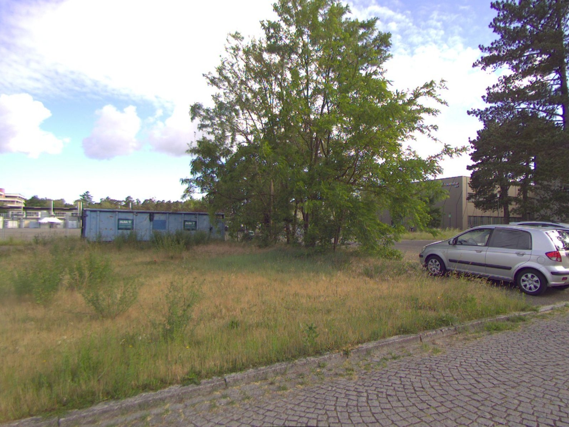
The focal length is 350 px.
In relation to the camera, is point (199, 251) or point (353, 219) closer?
point (353, 219)

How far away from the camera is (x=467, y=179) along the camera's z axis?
2107 inches

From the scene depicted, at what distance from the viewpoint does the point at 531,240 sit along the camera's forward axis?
763cm

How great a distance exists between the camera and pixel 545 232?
27.8 feet

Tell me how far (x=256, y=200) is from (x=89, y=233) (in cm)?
752

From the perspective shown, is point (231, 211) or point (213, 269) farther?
point (231, 211)

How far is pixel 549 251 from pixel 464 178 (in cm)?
6182

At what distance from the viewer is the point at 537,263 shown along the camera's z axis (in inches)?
293

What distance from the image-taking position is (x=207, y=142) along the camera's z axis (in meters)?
16.7

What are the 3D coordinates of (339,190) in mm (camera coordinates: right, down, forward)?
(1454, -591, 9191)

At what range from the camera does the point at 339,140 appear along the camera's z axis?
1071 cm

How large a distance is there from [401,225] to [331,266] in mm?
2484

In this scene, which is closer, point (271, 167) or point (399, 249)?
point (271, 167)

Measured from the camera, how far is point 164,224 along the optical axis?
1756 cm

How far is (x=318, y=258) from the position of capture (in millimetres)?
10679

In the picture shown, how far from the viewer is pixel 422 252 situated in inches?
394

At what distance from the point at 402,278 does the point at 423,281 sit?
3.54 ft

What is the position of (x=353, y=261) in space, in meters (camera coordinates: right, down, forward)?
(2.08, 1.38, 10.47)

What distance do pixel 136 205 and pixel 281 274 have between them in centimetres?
1224

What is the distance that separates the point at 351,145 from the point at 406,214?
2775mm

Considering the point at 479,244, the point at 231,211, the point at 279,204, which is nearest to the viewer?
the point at 479,244

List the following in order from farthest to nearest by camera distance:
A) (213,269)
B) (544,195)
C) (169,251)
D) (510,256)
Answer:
1. (544,195)
2. (169,251)
3. (213,269)
4. (510,256)

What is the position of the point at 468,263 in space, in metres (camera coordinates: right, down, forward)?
(4.72, 1.24, 8.81)
